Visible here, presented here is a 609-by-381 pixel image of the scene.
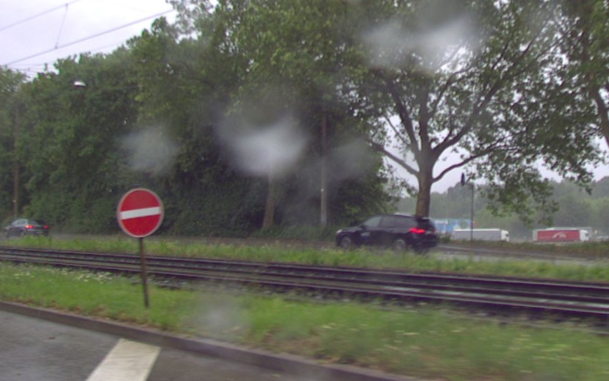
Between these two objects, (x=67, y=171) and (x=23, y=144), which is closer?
(x=67, y=171)

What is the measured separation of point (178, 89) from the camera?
41.1 m

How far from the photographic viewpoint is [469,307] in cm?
1003

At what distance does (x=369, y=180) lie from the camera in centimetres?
4372

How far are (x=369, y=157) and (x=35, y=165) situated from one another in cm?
3866

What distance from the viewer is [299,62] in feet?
99.2

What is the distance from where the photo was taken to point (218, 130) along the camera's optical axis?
47771mm

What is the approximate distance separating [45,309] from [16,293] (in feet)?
3.90

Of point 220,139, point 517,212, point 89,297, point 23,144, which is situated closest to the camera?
point 89,297

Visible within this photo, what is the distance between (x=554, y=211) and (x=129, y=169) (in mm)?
32432

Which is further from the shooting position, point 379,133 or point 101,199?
point 101,199

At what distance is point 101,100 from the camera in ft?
183

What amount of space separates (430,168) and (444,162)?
20.6 feet

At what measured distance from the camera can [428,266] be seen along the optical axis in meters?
15.9

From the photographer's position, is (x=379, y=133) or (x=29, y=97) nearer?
(x=379, y=133)

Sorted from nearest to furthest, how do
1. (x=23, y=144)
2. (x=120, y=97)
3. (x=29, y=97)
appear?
(x=120, y=97), (x=23, y=144), (x=29, y=97)

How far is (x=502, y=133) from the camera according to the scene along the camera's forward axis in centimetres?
3474

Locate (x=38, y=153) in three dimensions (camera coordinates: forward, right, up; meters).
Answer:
(64.03, -22.84, 3.13)

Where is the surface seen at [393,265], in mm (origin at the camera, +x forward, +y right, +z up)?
(16274, 2108, -1728)

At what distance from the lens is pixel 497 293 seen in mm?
11357

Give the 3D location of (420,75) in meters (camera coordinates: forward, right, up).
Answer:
(27.07, 4.58, 4.35)

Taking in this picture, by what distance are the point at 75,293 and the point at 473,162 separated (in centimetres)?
2739

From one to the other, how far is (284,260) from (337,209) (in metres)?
28.7
